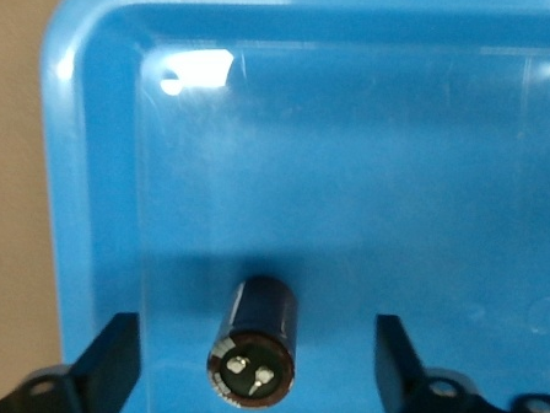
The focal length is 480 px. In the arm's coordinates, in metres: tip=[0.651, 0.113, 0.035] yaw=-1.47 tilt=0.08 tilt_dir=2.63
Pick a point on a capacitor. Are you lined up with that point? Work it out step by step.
Capacitor: pixel (254, 344)
Spot straight below the gripper: (256, 347)
Gap right in the image ≈ 0.002 m
Gap up in the image ≈ 0.008 m
Image right, in the arm's axes = (cos(yaw), sin(yaw)) = (cos(-1.47), sin(-1.47)) = (0.101, -0.995)
Image up, in the arm's axes = (-sin(yaw), cos(yaw)) = (0.995, 0.101)
Move = gap right × image right + gap up × image up = 0.002 × (0.101, -0.995) + 0.008 × (0.995, 0.101) = (0.008, -0.001) m
New position = tip + move = (0.651, 0.113) + (0.008, -0.001) = (0.659, 0.112) m
Length of the move = √(0.008² + (-0.001)²) = 0.008 m
Lined up (within 0.02 m)? 0.008 < 0.02, so yes
